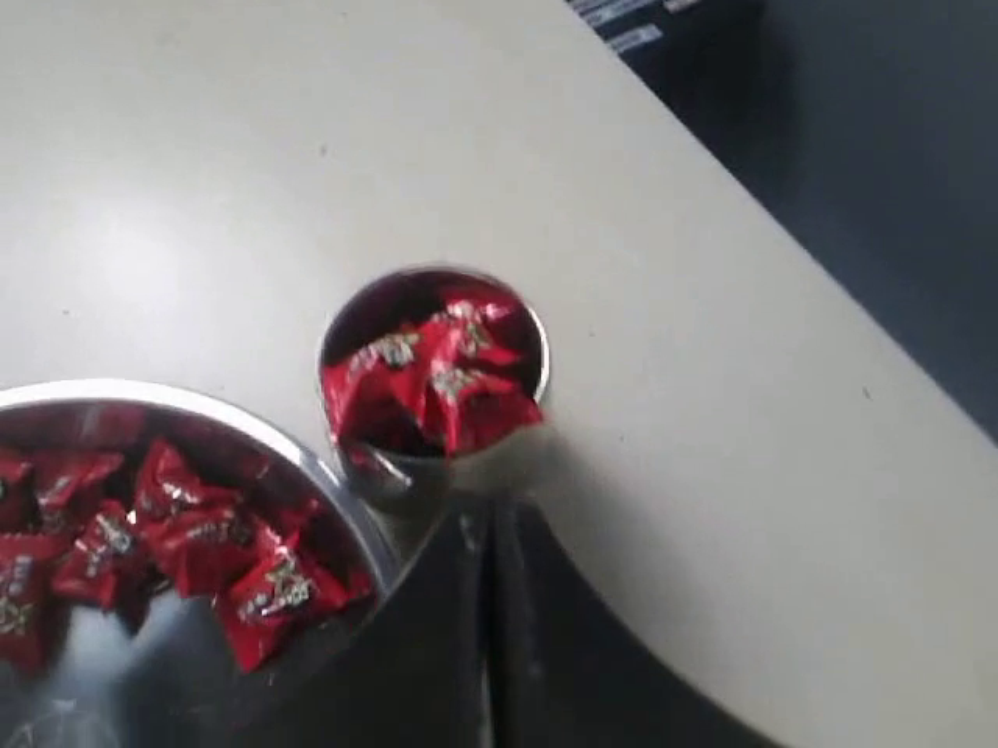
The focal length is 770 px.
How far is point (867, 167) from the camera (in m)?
0.69
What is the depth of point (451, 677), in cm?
6.9
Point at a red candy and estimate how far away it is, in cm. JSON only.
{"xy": [102, 572], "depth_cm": 24.6}
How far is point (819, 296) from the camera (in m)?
0.31
